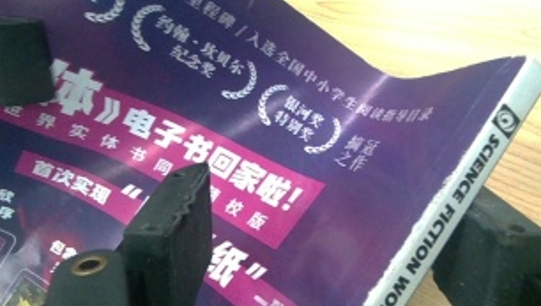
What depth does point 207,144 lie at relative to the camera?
13.8 centimetres

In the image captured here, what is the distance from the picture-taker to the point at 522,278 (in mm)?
66

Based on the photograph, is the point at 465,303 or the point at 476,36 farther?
the point at 476,36

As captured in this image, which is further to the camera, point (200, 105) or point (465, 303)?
point (200, 105)

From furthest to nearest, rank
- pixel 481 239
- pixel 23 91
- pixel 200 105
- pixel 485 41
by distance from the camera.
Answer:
1. pixel 485 41
2. pixel 200 105
3. pixel 23 91
4. pixel 481 239

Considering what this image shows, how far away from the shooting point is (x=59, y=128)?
12.8 cm

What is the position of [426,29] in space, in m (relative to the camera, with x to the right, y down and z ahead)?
(0.085, -0.067, 0.209)

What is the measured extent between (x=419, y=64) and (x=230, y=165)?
0.117 metres

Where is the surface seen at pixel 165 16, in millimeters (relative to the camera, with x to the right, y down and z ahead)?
(-34, -44, 127)

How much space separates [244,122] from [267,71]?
0.067 ft

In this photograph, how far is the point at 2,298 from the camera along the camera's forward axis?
0.407ft

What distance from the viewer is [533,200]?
0.133 metres

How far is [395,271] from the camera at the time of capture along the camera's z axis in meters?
0.066

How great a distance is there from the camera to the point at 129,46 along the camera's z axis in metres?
0.126

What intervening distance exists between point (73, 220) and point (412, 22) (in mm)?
195

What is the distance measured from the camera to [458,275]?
0.076 m

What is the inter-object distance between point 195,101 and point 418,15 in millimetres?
150

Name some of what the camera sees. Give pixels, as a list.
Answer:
- cover [260,133]
